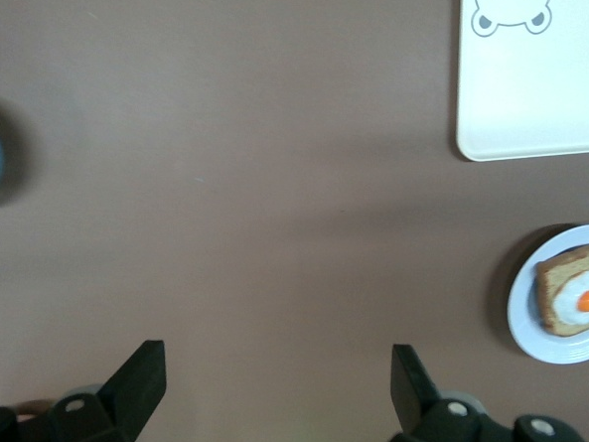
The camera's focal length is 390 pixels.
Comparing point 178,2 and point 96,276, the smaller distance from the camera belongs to point 178,2.
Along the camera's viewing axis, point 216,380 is 0.569 meters out.
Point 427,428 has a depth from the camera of 0.096 meters.
